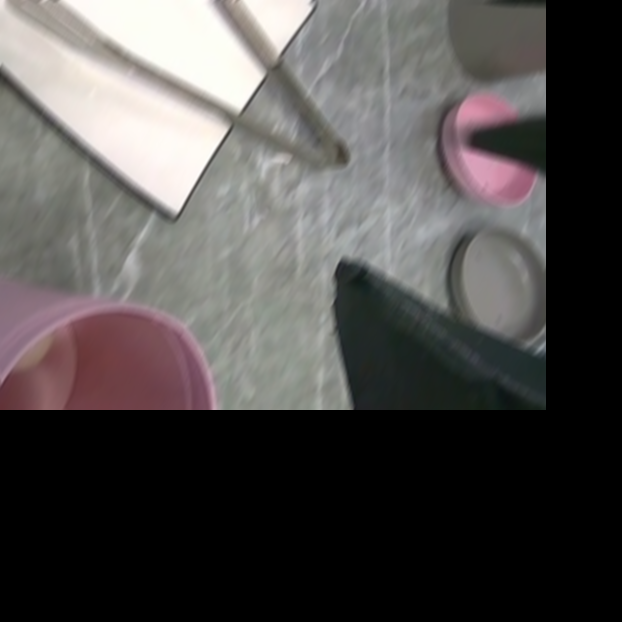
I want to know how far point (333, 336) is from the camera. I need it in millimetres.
543 mm
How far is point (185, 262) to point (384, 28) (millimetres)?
297 mm
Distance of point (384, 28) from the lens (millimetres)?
601 mm
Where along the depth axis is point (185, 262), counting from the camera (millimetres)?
451 mm
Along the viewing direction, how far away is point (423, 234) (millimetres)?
625 mm
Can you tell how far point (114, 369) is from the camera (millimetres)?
346 mm
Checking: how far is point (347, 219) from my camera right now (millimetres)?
560 mm
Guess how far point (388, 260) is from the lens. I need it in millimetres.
590 mm
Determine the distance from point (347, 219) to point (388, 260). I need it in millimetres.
61 mm
